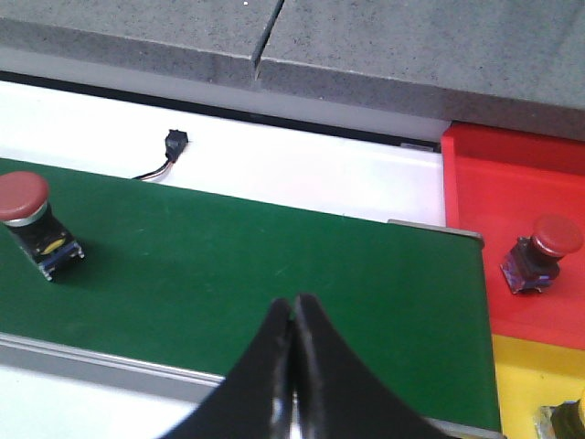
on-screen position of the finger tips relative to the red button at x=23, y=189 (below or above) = Below.
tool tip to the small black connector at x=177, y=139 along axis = 400 mm.
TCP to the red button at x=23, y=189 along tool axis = 168 mm.
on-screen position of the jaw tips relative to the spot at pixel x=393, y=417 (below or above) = Above.
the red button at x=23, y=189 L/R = Left.
